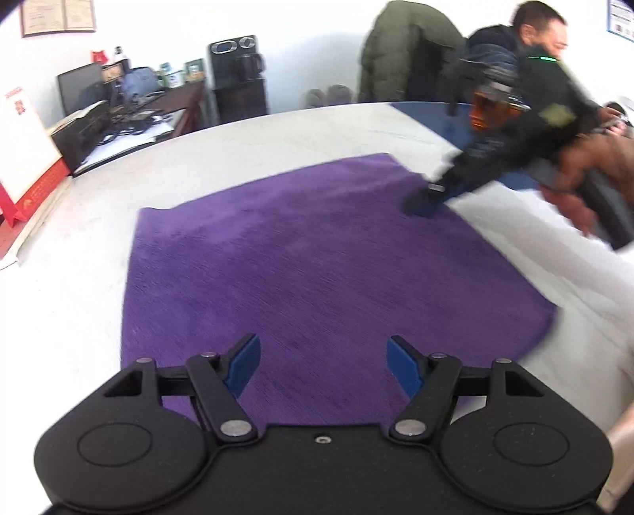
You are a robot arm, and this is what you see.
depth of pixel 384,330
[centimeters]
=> The depth is 18.1 cm.
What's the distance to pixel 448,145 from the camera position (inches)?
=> Roughly 15.6 in.
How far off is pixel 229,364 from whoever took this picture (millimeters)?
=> Approximately 100 mm.
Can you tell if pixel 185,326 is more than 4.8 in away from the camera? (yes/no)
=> yes
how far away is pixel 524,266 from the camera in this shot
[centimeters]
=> It's about 21.9 cm away.
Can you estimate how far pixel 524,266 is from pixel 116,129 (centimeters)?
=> Around 106.9 cm.
